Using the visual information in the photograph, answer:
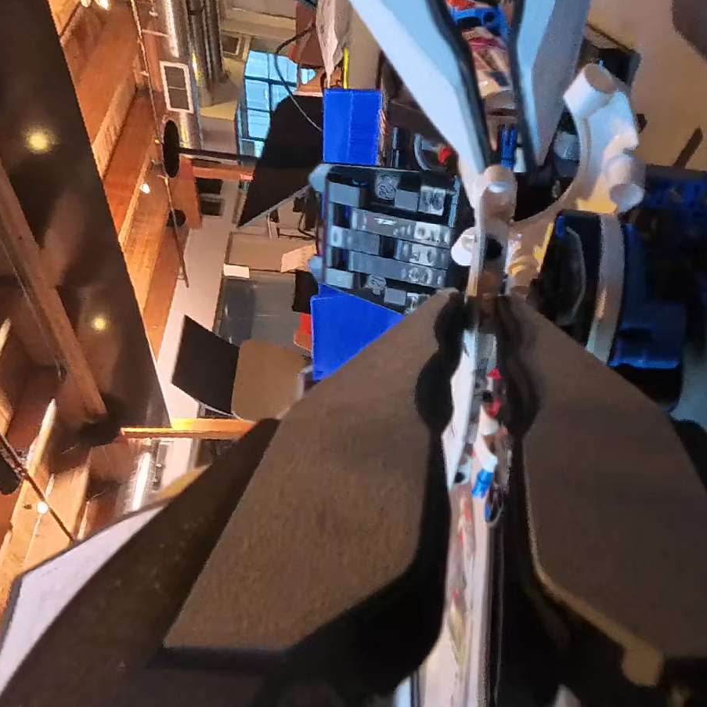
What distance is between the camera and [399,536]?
77 mm

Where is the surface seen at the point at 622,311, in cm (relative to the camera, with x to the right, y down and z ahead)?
(5.8, -0.9, 12.4)

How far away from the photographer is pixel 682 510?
2.86 inches

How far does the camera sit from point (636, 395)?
93 mm

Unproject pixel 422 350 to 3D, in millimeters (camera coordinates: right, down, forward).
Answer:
(14, 0, 110)

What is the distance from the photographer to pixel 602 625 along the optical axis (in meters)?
0.062

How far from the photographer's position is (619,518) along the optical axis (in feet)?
0.240

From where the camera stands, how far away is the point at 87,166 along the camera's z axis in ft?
16.730

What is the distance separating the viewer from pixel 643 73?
0.175 m

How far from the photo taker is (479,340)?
0.443 ft

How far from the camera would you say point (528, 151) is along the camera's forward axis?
0.459 feet
